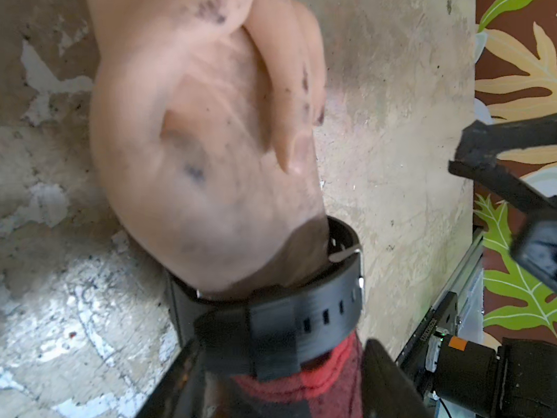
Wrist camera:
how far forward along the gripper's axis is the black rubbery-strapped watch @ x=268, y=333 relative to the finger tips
The gripper's remaining advance to be level with the black rubbery-strapped watch @ x=268, y=333 is 0.3 in.

